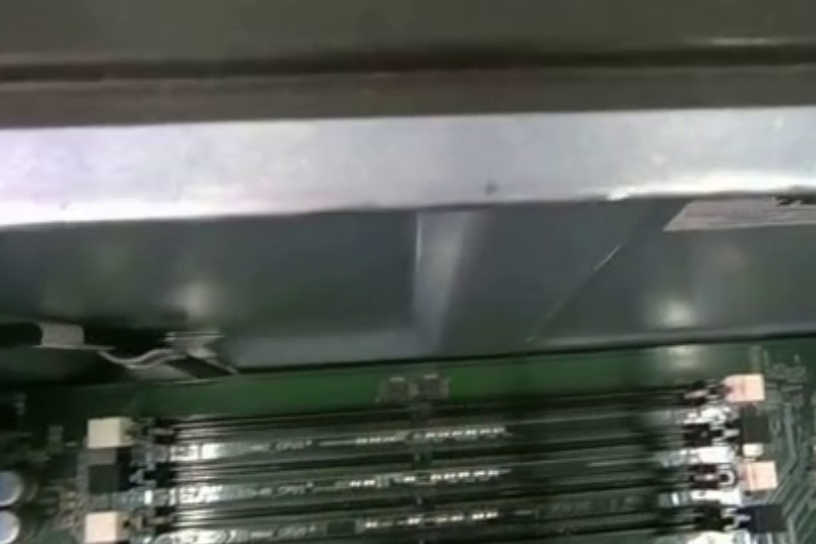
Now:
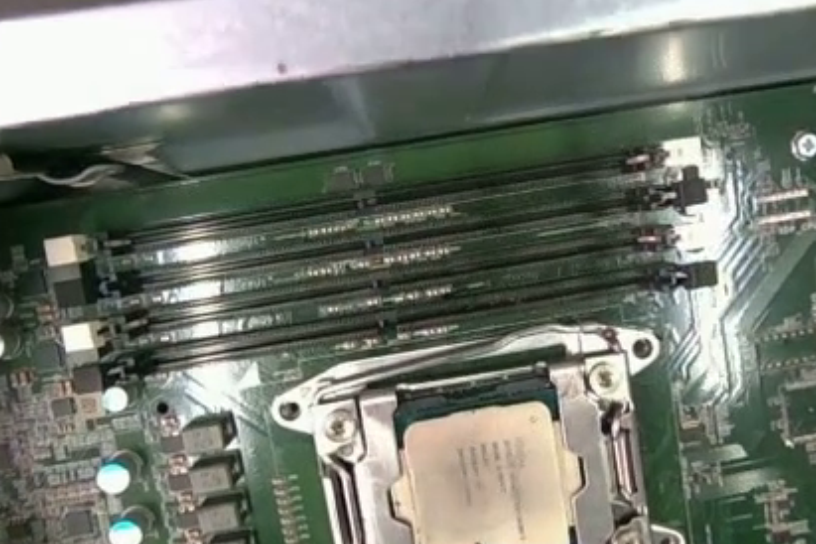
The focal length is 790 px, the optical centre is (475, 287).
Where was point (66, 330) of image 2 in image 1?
[90, 518]
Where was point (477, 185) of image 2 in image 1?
[533, 407]
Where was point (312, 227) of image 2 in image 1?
[361, 435]
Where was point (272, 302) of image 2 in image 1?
[309, 511]
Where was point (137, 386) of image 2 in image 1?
out of view
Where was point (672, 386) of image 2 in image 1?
out of view
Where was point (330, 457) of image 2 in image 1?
out of view
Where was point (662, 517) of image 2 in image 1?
out of view
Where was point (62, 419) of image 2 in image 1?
out of view
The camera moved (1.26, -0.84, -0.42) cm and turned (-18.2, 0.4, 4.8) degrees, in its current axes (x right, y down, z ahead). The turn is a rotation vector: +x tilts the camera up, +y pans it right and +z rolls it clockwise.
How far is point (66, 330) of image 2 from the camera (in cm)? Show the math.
Match in image 1: (90, 518)
Lens distortion: small
With the camera's turn undone = (90, 518) rotated by (18.2, -0.4, -4.8) degrees = (110, 291)
Parallax in x = 110 - 66 = 44 px
Pixels from centre = 110 - 475 = -365 px
Depth = (focal length · move right - pixels from centre · move ahead) / parallax = (790 · 1.26 - (-365) · (-0.42)) / 44 = (995.4 - 153.3) / 44 = 842.1 / 44 = 19.1 cm
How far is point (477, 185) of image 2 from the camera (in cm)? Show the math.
Match in image 1: (533, 407)
Lens distortion: small
With the camera's turn undone = (533, 407) rotated by (18.2, -0.4, -4.8) degrees = (527, 149)
Parallax in x = 527 - 477 = 50 px
Pixels from centre = 527 - 475 = 52 px
Depth = (focal length · move right - pixels from centre · move ahead) / parallax = (790 · 1.26 - 52 · (-0.42)) / 50 = (995.4 - (-21.84)) / 50 = 1017.24 / 50 = 20.3 cm
